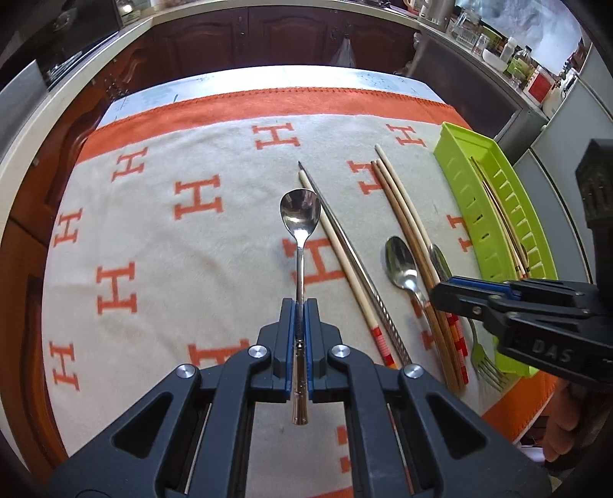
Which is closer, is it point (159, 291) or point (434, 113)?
point (159, 291)

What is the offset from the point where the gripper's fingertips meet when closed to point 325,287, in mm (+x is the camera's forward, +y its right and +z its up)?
(42, 19, -1)

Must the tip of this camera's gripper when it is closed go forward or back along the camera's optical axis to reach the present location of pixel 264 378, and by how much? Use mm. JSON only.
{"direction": "back", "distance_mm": 60}

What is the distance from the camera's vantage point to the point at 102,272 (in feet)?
0.506

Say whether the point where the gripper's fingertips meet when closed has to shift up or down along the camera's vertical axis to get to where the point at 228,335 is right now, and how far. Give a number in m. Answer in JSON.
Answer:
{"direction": "down", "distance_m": 0.032}

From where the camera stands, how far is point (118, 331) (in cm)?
13.6

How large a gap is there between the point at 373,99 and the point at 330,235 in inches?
10.19

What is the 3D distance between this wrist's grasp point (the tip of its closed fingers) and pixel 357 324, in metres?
0.059

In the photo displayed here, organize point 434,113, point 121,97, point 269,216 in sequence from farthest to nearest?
point 121,97 > point 434,113 > point 269,216

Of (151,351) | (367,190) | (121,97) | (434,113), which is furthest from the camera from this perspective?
(121,97)

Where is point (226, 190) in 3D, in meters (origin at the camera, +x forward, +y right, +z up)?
(0.202, -0.067, 0.045)

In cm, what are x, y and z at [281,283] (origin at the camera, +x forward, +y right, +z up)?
(17.1, -1.4, -3.2)

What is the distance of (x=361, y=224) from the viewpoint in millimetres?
200

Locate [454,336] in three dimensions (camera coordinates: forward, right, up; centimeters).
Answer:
(15.7, 13.2, -8.2)

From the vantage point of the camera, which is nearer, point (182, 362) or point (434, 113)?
point (182, 362)

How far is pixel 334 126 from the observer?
0.257 meters

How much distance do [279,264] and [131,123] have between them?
29.9cm

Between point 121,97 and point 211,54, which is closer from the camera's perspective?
point 121,97

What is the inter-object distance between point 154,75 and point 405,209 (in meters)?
0.912

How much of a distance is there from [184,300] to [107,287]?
0.081 metres

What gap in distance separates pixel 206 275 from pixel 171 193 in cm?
9.2

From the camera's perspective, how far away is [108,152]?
21.5cm

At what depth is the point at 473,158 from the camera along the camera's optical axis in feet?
0.791

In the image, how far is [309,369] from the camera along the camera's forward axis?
74mm

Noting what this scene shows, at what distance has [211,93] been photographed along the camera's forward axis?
28.3cm

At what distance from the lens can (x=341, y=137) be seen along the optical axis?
0.249 metres

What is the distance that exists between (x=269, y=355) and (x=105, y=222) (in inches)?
8.48
